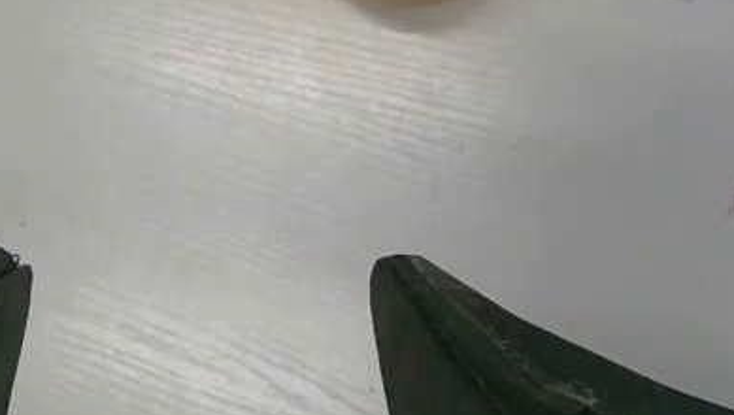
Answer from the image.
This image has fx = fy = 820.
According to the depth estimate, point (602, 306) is 29.2 cm from the camera.
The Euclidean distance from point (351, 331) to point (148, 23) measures 14.2 cm.
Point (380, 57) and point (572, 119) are 6.9 cm apart.
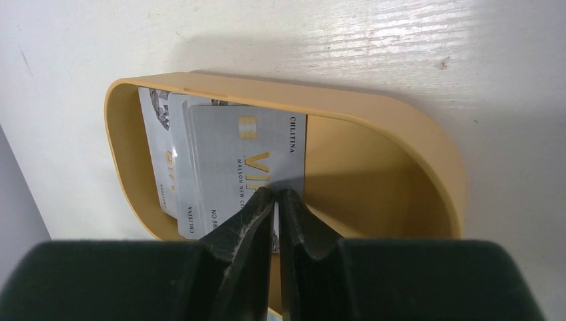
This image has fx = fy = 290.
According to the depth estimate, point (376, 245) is 3.4 cm from the camera.
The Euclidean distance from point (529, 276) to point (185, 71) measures 20.0 cm.
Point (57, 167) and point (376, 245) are 50.0 cm apart.
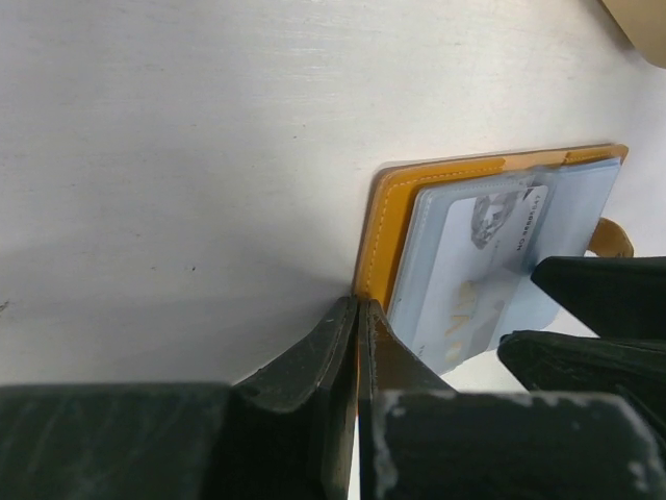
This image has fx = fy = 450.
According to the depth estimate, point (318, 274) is 13.5 cm from the camera.
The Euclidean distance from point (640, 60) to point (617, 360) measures 14.0 cm.
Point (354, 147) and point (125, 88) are 5.5 cm apart.
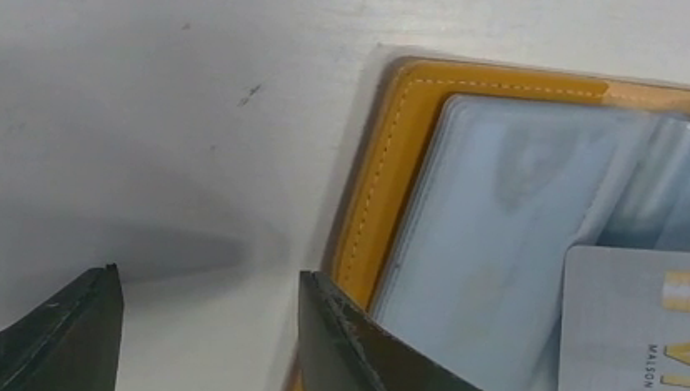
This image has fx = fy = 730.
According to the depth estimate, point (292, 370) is 18.2 cm from the camera.
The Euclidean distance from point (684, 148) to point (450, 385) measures 13.3 cm.
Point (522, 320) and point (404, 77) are 8.5 cm apart.
